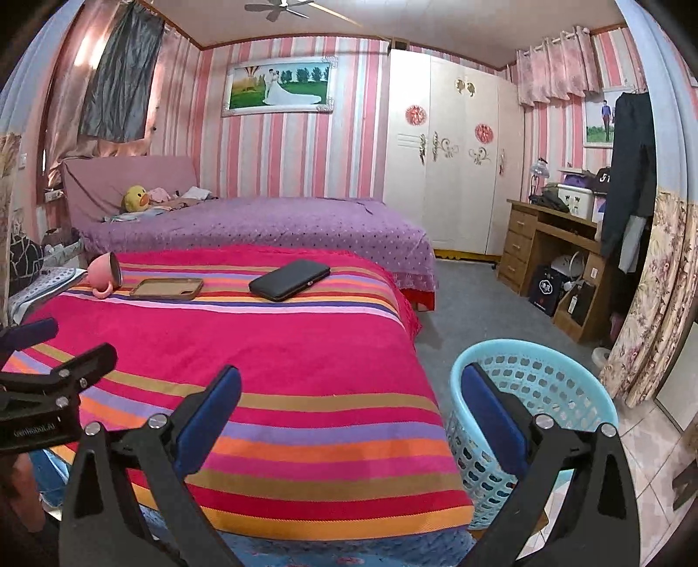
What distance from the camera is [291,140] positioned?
8.804 feet

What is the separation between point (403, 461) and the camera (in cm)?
18.0

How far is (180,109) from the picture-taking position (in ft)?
7.024

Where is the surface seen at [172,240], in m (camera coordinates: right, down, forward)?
(-0.865, -0.219, 1.088)

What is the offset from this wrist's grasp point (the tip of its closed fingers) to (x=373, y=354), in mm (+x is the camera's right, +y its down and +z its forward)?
(26, 44, 178)

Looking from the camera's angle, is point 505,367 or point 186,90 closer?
point 505,367

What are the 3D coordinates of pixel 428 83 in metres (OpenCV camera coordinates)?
(0.756, -1.970, 1.981)

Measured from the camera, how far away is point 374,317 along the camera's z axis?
0.389 m

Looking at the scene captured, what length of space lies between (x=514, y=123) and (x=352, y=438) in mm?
3243

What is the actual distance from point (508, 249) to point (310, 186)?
2.177 meters

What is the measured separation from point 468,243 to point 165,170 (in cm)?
325.1

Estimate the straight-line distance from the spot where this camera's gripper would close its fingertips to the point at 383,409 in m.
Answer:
0.130

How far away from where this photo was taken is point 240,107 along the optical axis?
2452 mm

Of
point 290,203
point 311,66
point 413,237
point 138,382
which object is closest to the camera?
point 138,382

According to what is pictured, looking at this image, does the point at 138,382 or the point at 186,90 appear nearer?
the point at 138,382

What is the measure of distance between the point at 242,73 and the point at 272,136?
0.992 metres

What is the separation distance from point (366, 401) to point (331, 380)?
4.4cm

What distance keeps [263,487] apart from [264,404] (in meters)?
0.086

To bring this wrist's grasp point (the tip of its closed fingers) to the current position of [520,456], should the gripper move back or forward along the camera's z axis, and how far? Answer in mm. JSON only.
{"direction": "back", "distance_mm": 73}

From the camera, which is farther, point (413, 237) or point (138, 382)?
point (413, 237)

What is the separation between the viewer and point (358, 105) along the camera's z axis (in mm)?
2561

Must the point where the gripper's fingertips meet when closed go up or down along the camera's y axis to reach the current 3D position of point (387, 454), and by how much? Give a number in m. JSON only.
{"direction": "down", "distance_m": 0.100}

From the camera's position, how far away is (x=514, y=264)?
1.945 meters

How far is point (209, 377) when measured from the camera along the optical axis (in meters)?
0.243

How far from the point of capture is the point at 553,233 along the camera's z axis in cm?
145.4

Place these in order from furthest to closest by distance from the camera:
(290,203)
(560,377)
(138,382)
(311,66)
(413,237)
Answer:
(311,66), (290,203), (413,237), (560,377), (138,382)

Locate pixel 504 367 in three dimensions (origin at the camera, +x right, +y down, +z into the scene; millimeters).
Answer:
(241, 127, 356)
